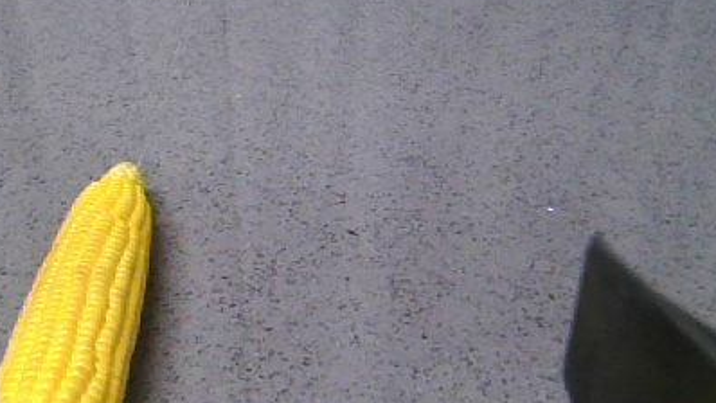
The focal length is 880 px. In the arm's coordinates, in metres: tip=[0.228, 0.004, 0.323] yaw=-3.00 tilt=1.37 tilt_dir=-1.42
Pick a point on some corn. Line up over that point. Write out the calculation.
Corn: pixel (60, 380)
Spot straight below the gripper: below the picture
Error right in the picture ≈ -0.086 m
Error up in the picture ≈ 0.141 m
Picture right, in the arm's axes = (cos(yaw), sin(yaw)) = (cos(-3.00), sin(-3.00)) = (-0.990, -0.141)
Picture up, in the arm's axes = (-sin(yaw), cos(yaw)) = (0.141, -0.990)
Move = error right · picture right + error up · picture up = -0.086 · (-0.990, -0.141) + 0.141 · (0.141, -0.990) = (0.105, -0.127) m
New position = tip + move = (0.228, 0.004) + (0.105, -0.127) = (0.333, -0.123) m
Length of the move = √(0.105² + (-0.127)²) = 0.165 m
Lined up before the move (within 0.02 m)? 0.165 ≥ 0.02, so no
